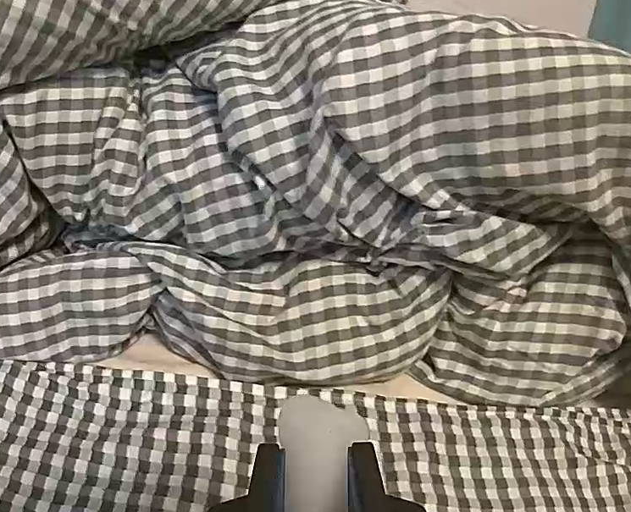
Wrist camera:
the translucent tube located at (310, 509) z-depth ... 118 millimeters
the translucent tube located at (310, 509) / the spot at pixel (218, 300) distance ... 315 millimeters
distance between the spot at pixel (506, 259) and the spot at pixel (579, 327) ... 108 millimeters
the spot at pixel (129, 244)–the spot at pixel (462, 452) distance ... 326 millimeters
the spot at pixel (129, 244) depth from viewpoint ... 420 millimeters
